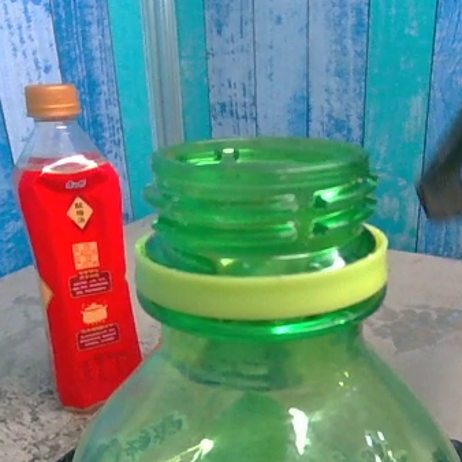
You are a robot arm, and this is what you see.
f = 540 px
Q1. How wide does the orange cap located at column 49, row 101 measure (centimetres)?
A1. 1.9 cm.

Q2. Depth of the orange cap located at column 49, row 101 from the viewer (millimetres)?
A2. 311 mm.

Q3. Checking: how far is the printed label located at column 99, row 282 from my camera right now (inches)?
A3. 13.8 in.

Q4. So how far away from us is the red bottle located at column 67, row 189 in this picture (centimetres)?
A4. 32.2 cm.

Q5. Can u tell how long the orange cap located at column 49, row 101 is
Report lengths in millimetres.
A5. 29 mm.

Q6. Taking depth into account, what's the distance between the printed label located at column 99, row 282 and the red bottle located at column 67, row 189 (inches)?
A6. 2.5 in.

